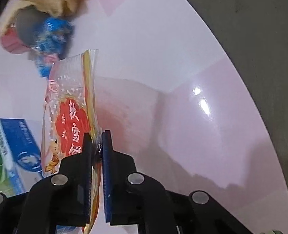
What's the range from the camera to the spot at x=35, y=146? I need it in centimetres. ~26.5 cm
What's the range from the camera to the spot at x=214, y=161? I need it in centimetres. ~13.7 cm
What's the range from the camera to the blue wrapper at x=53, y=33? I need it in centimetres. ~21.3 cm
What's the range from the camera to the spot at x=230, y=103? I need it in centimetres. ~13.2 cm
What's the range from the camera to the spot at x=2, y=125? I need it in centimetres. ~26.0 cm
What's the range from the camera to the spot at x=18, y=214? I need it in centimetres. ~6.0 cm
